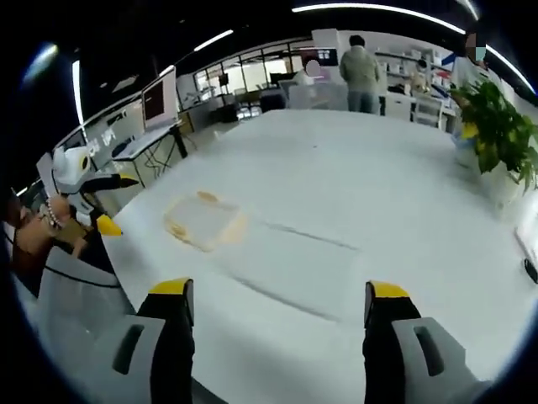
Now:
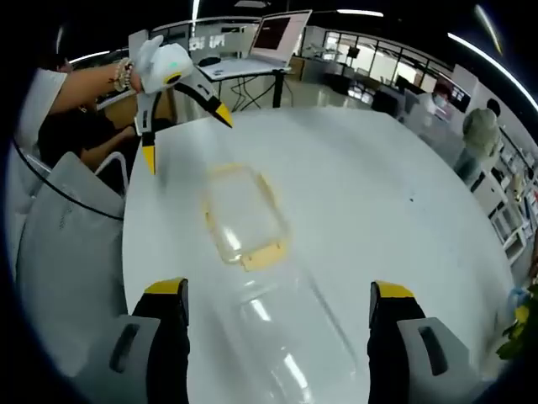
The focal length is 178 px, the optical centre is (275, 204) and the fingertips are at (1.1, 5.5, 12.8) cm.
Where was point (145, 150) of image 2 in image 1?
[102, 220]
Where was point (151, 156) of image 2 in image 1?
[111, 224]
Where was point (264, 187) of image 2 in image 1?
[206, 196]
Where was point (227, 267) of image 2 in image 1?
[210, 253]
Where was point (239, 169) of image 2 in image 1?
[183, 200]
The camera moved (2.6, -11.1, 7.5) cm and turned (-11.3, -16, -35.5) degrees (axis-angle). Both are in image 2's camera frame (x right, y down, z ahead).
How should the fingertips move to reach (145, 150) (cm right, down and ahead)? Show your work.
Same point in image 1: (102, 220)
Lens distortion: too large to triangulate
Estimated depth ~ 21.2 cm
Right of the camera ~ -20.3 cm
Down from the camera ~ -8.5 cm
Offset = (right, down, depth) - fingertips = (-20.3, -8.5, 21.2) - (1.1, 5.5, 12.8) = (-21.4, -14.0, 8.4) cm
Between the fingers? no
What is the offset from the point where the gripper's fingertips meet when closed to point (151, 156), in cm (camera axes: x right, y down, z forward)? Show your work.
Same point in image 1: (111, 224)
Lens distortion: too large to triangulate
Estimated depth ~ 22.2 cm
Right of the camera ~ -19.4 cm
Down from the camera ~ -7.5 cm
Offset = (right, down, depth) - fingertips = (-19.4, -7.5, 22.2) - (1.1, 5.5, 12.8) = (-20.5, -13.0, 9.4) cm
Between the fingers? no
